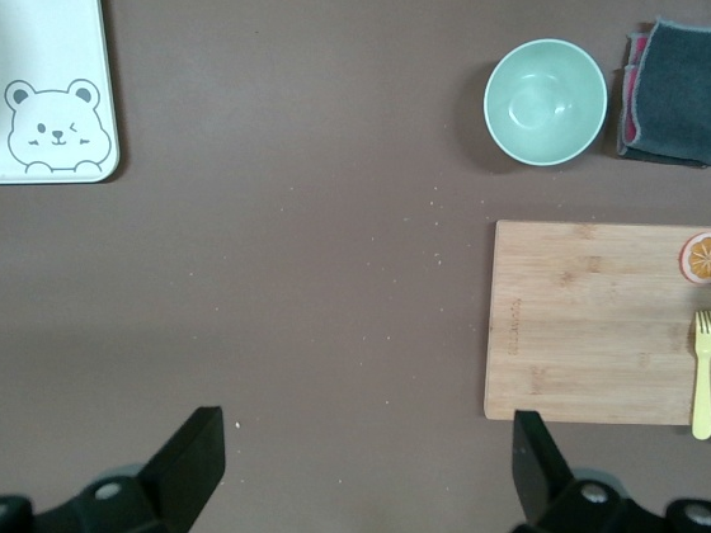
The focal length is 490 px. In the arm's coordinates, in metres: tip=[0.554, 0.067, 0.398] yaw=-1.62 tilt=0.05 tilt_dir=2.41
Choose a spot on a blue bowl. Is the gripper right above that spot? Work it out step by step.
Blue bowl: at (545, 95)
Going straight down, the gripper lands at: (404, 240)
Offset right in the picture: about 0.151 m
Offset up in the picture: about 0.156 m
Picture right, in the arm's axes = (cos(yaw), sin(yaw)) = (cos(-1.62), sin(-1.62)) = (-0.049, -0.999)
Picture up, in the arm's axes = (-sin(yaw), cos(yaw)) = (0.999, -0.049)
Move = offset right * picture right + offset up * picture up = 0.151 * (-0.049, -0.999) + 0.156 * (0.999, -0.049) = (0.148, -0.158) m
Target = tip + move = (0.554, 0.067) + (0.148, -0.158) = (0.702, -0.091) m
Distance to move = sqrt(0.148^2 + (-0.158)^2) = 0.216 m
Lined up (within 0.02 m)? 0.216 >= 0.02, so no
